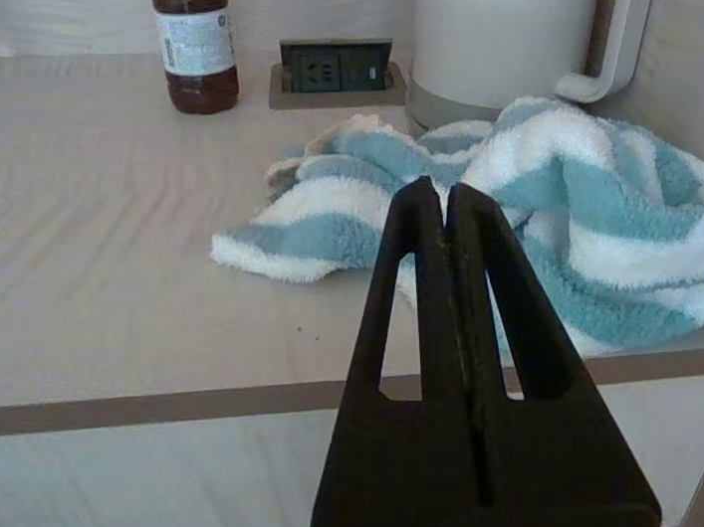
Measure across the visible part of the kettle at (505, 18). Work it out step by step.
Actual size ≈ 17.2 cm
Edges: (416, 11), (642, 29)
Size in pixels = √((642 - 416)² + (29 - 11)²) = 227 px
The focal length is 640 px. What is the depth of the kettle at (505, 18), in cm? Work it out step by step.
Depth = focal length × actual size / size in pixels = 640 × 17.2 / 227 = 48.5 cm
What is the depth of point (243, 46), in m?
0.74
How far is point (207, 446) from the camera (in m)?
0.33
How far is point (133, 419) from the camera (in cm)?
31.0
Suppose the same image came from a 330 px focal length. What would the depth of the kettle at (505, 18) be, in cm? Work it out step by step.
Depth = focal length × actual size / size in pixels = 330 × 17.2 / 227 = 25.0 cm
